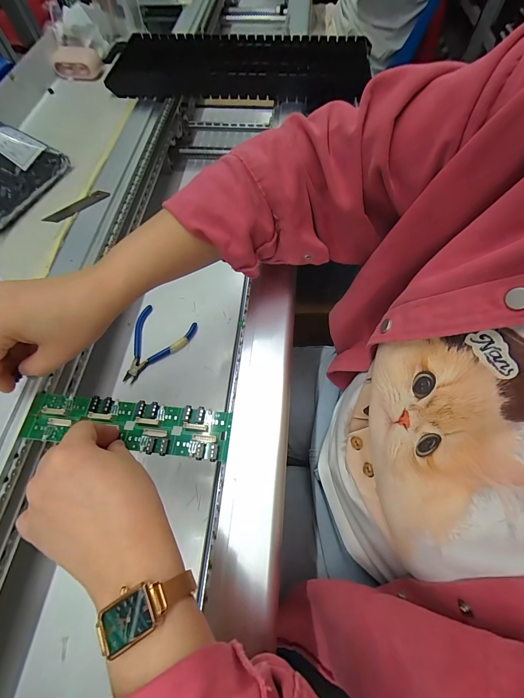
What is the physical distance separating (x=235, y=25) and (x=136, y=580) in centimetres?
118.0

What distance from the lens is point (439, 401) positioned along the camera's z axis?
208 mm

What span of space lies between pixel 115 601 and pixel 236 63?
25.39 inches

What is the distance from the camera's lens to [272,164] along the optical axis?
0.237 meters

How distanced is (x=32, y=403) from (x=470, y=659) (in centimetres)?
34.8

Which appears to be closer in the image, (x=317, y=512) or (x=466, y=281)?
(x=466, y=281)

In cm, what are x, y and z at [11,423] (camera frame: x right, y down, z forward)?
(-22.0, 6.5, 27.1)

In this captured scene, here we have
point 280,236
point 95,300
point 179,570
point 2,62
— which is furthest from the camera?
point 2,62

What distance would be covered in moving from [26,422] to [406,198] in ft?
1.210

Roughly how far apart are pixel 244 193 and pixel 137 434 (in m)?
0.220

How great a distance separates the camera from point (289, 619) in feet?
1.096

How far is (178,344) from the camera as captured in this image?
42.0 cm

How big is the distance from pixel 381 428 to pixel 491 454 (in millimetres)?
88

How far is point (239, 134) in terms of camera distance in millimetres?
615

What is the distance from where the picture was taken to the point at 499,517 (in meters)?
0.160

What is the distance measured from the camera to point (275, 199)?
244mm

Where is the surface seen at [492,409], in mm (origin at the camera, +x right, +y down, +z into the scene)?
(134, 35, 179)

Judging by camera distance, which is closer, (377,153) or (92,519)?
(92,519)

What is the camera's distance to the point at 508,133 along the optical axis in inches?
6.92

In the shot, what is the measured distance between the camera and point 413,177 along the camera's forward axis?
0.220 meters

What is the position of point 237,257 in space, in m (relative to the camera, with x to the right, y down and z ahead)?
(-0.021, -0.077, 0.261)

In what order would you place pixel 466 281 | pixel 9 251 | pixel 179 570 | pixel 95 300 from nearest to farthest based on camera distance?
1. pixel 179 570
2. pixel 466 281
3. pixel 95 300
4. pixel 9 251
